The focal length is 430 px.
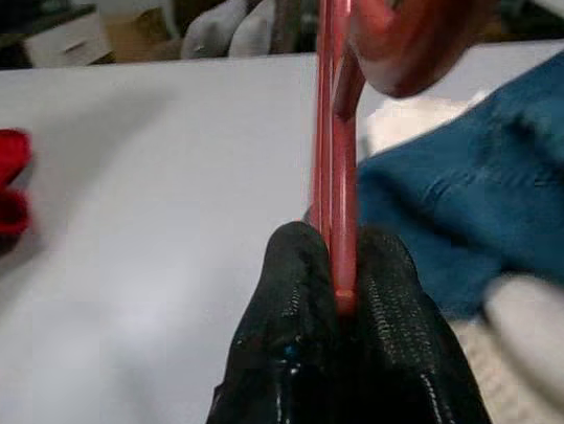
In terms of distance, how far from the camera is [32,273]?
0.981 feet

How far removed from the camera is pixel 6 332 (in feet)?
0.844

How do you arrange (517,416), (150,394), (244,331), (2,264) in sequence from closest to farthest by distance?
(244,331)
(517,416)
(150,394)
(2,264)

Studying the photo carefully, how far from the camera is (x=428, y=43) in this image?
0.183 feet

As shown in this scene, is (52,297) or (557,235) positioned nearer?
(557,235)

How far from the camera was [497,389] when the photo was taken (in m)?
0.168

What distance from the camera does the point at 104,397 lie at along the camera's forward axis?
0.214m

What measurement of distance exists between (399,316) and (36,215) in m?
0.372

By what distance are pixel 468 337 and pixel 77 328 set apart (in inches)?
8.40

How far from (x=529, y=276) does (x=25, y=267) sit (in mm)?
317

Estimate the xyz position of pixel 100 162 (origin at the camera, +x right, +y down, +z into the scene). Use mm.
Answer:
(-180, -49, 432)

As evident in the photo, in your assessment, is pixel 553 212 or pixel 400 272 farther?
pixel 553 212

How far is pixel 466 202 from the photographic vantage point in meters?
0.215

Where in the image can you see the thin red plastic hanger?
(334, 124)

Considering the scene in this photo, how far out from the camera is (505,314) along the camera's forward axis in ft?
0.593

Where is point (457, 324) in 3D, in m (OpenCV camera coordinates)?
(0.081, 0.052, 0.192)

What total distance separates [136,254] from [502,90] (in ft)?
0.977

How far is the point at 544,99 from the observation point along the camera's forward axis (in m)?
0.280
